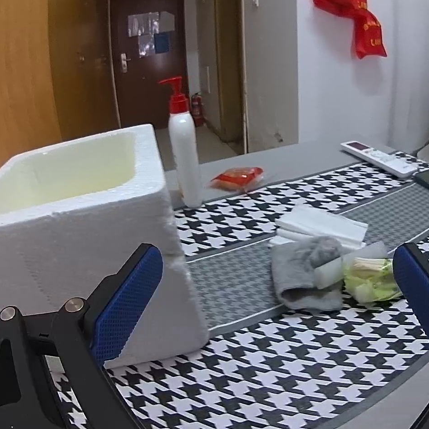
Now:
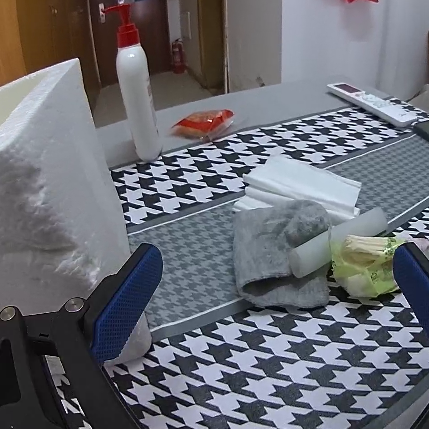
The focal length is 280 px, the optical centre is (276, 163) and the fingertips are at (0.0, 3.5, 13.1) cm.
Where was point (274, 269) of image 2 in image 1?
[303, 282]
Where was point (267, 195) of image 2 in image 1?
[294, 235]
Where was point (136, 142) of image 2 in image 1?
[184, 193]
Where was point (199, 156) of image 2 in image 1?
[237, 205]
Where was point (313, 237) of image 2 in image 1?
[330, 261]
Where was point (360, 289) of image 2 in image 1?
[365, 296]
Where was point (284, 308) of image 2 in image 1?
[310, 311]
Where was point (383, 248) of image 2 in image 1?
[382, 265]
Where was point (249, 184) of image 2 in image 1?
[280, 226]
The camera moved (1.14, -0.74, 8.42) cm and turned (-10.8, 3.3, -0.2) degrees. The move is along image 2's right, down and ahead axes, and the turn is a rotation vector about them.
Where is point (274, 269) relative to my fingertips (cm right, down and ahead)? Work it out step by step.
Match in image 1: (303, 282)
Lens distortion: too large to triangulate
Depth ≈ 18.1 cm
Right of the camera ≈ -0.1 cm
Down from the camera ≈ 7.2 cm
From the fingertips = (right, down, depth) - fingertips = (-0.1, 7.2, 18.1) - (0.0, 3.5, 13.1) = (-0.1, 3.7, 5.0) cm
Between the fingers? no
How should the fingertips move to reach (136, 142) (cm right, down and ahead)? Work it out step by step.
Match in image 1: (184, 193)
Lens distortion: too large to triangulate
Depth ≈ 31.8 cm
Right of the camera ≈ -17.6 cm
Down from the camera ≈ -2.6 cm
From the fingertips = (right, down, depth) - fingertips = (-17.6, -2.6, 31.8) - (0.0, 3.5, 13.1) = (-17.6, -6.1, 18.7) cm
Between the fingers? no
